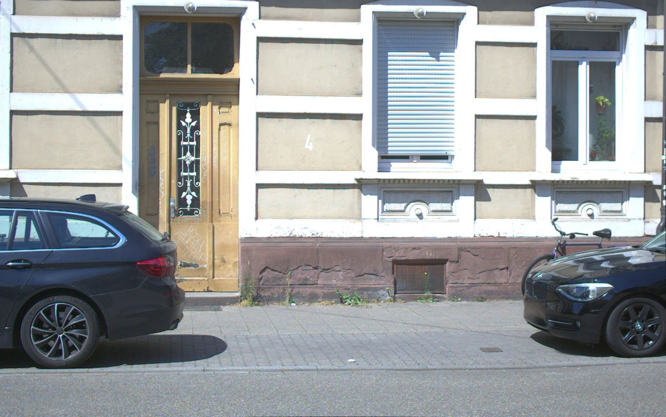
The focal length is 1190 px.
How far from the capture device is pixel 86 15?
15117 mm

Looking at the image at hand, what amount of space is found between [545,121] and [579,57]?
1052 mm

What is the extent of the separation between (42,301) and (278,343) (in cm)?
264

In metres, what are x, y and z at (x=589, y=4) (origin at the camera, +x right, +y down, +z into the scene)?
(3.45, -2.64, 15.86)

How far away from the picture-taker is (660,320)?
11.4 m

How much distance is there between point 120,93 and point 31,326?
5.34 metres

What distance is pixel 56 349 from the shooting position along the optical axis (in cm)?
1033

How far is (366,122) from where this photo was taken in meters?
15.6

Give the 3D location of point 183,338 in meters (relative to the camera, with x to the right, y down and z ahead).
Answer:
(-1.55, 1.40, 12.48)

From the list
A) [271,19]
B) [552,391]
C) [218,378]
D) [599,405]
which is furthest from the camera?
[271,19]

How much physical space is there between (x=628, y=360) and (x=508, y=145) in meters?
5.14

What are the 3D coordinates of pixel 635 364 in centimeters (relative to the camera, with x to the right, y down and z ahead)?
(284, 147, 1106)

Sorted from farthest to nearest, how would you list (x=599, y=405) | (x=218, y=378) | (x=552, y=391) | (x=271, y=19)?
1. (x=271, y=19)
2. (x=218, y=378)
3. (x=552, y=391)
4. (x=599, y=405)

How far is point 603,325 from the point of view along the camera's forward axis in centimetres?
1108

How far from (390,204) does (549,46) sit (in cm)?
299

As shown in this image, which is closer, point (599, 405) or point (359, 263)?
point (599, 405)

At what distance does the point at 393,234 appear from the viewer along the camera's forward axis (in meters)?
15.6

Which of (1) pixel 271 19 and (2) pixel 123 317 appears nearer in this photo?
(2) pixel 123 317

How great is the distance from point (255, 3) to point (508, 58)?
3423 millimetres

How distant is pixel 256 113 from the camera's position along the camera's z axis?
15.4m

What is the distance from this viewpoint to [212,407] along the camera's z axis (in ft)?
27.9

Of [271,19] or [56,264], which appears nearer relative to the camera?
[56,264]

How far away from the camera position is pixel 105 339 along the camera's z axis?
10437mm
